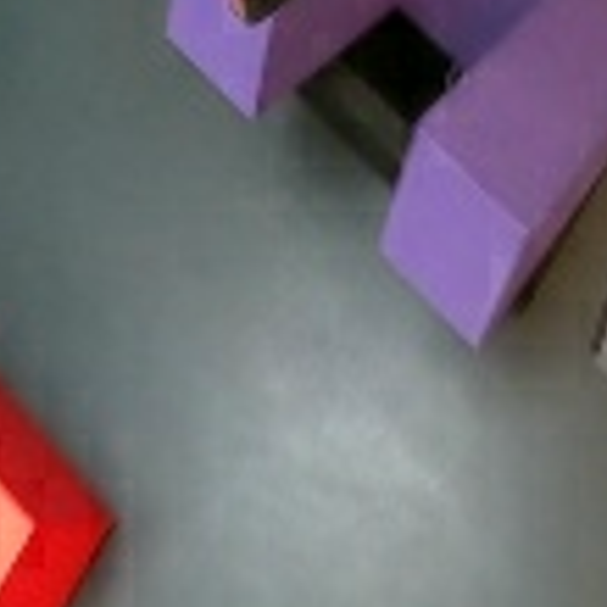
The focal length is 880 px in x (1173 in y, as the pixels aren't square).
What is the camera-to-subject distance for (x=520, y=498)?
261 mm

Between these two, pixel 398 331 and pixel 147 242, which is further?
pixel 147 242

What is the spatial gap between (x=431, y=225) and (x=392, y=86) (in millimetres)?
95

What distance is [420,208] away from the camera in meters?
0.19

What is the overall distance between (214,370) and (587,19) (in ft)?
0.46

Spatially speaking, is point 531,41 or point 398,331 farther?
point 398,331

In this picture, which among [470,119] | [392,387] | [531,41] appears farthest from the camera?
[392,387]

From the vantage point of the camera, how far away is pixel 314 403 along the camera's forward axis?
27.9 cm

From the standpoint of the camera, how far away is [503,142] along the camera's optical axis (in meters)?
0.19

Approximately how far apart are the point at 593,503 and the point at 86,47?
0.21m

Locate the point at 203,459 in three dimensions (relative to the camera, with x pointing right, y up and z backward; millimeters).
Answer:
(-32, -38, -285)

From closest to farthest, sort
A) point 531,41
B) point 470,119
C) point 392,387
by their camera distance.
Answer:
point 470,119, point 531,41, point 392,387

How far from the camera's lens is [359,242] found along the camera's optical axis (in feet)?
0.93

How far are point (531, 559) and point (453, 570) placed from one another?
0.93 inches

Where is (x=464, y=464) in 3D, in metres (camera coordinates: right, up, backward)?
(0.050, -0.037, -0.266)

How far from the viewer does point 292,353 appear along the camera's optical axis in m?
0.28

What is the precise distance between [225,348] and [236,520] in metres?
0.04

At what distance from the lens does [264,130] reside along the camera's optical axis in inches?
11.59

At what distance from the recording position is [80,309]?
0.988ft

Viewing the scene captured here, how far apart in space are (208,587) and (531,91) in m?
0.15

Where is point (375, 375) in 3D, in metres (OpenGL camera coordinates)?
(0.023, -0.017, -0.276)

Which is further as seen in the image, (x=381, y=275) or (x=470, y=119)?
(x=381, y=275)

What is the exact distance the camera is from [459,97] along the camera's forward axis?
0.634ft
